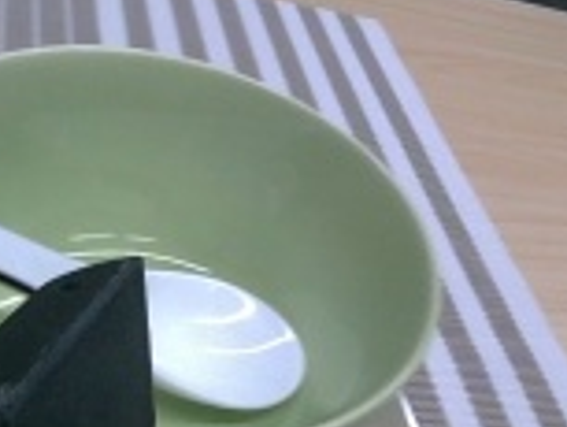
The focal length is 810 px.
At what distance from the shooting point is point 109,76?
8.37 inches

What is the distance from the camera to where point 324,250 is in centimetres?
21.9

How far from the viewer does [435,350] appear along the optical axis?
0.263 meters

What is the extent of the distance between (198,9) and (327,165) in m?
0.199

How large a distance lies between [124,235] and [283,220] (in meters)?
0.044

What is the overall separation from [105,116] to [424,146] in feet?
0.595

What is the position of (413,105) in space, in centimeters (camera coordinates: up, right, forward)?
(5.1, 6.3, 38.6)

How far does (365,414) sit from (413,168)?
0.682 ft

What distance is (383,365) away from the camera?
0.178 meters

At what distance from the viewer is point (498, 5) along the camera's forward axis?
0.522 m

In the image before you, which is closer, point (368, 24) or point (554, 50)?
point (368, 24)

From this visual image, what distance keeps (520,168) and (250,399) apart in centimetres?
22.1

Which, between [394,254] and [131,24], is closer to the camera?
[394,254]

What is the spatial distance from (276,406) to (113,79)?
0.304 feet

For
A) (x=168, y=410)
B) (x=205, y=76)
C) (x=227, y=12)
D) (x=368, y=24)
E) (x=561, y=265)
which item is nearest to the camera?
(x=168, y=410)

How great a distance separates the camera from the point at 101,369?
8.4cm

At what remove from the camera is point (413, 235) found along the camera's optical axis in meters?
0.195

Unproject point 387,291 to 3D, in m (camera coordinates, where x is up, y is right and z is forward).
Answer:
(-0.019, 0.026, 0.197)

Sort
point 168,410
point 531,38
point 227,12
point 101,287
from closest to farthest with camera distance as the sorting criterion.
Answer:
point 101,287
point 168,410
point 227,12
point 531,38

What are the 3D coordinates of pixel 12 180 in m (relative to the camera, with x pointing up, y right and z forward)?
(0.008, -0.065, 0.206)

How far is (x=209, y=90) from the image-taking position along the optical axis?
0.220 meters

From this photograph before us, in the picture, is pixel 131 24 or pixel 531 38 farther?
pixel 531 38

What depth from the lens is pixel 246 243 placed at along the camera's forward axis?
0.231 m
